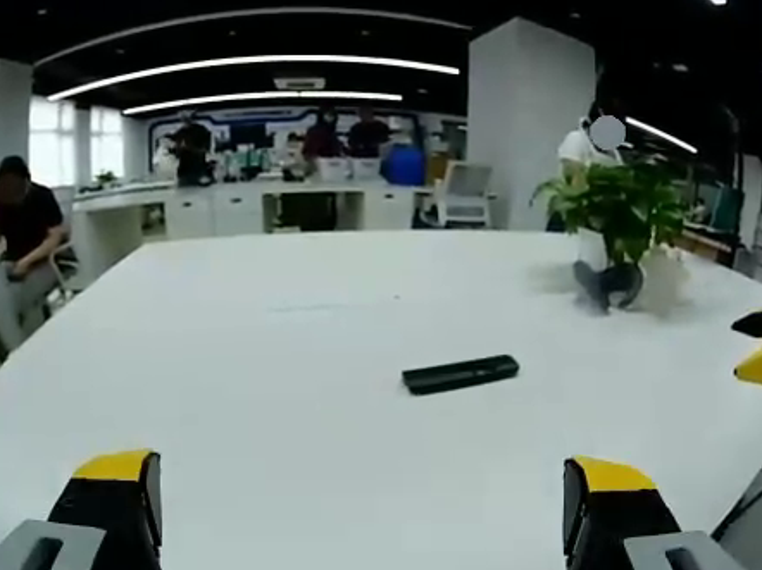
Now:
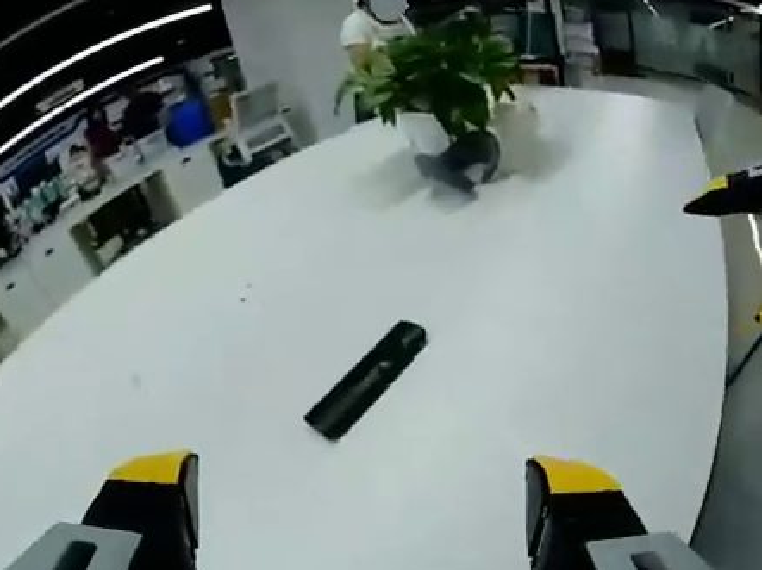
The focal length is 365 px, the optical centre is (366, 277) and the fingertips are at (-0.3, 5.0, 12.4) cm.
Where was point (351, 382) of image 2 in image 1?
[448, 370]
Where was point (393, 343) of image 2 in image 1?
[491, 364]
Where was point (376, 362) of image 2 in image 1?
[473, 368]
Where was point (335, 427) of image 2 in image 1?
[423, 388]
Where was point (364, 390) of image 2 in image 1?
[456, 378]
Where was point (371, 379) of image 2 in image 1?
[464, 375]
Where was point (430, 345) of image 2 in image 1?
[517, 378]
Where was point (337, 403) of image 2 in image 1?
[431, 376]
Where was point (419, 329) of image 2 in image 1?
[515, 365]
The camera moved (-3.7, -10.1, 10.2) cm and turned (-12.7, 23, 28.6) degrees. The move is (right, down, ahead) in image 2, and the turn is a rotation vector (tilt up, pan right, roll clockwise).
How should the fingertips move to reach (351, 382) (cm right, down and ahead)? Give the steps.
Match in image 1: (448, 370)
Lens distortion: small
Corrected for the turn = (448, 370) rotated by (12.7, -23, -28.6) degrees = (318, 276)
Parallax in y = 276 - 382 = -106 px
Pixels from centre = 276 - 277 = -1 px
Depth = (focal length * move down - pixels from centre * move ahead) / parallax = (365 * (-10.1) - (-1) * 10.2) / (-106) = (-3686.5 - (-10.2)) / (-106) = -3676.3 / (-106) = 34.7 cm
Right of the camera: about -1.4 cm
Down from the camera: about 10.3 cm
Offset = (right, down, depth) - fingertips = (-1.4, 10.3, 34.7) - (-0.3, 5.0, 12.4) = (-1.1, 5.3, 22.3) cm
Between the fingers? no
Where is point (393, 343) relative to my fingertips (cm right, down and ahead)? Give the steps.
Match in image 1: (491, 364)
Lens distortion: small
Corrected for the turn = (491, 364) rotated by (12.7, -23, -28.6) degrees = (349, 251)
Parallax in y = 251 - 343 = -92 px
Pixels from centre = 251 - 277 = -26 px
Depth = (focal length * move down - pixels from centre * move ahead) / parallax = (365 * (-10.1) - (-26) * 10.2) / (-92) = (-3686.5 - (-265.2)) / (-92) = -3421.3 / (-92) = 37.2 cm
Right of the camera: about 2.9 cm
Down from the camera: about 6.8 cm
Offset = (right, down, depth) - fingertips = (2.9, 6.8, 37.2) - (-0.3, 5.0, 12.4) = (3.2, 1.8, 24.8) cm
Between the fingers? no
